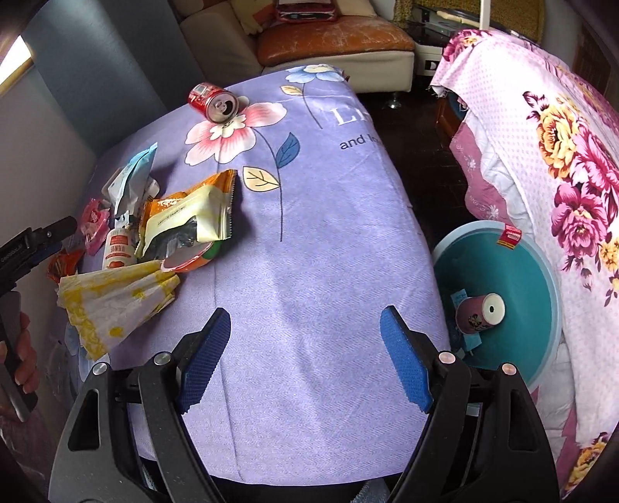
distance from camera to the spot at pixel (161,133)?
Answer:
0.357 m.
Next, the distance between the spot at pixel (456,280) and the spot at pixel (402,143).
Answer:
0.747 m.
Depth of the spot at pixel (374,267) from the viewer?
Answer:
0.189 m.
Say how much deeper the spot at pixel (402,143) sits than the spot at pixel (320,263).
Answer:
0.690 m.
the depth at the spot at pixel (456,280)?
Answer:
0.361 m.
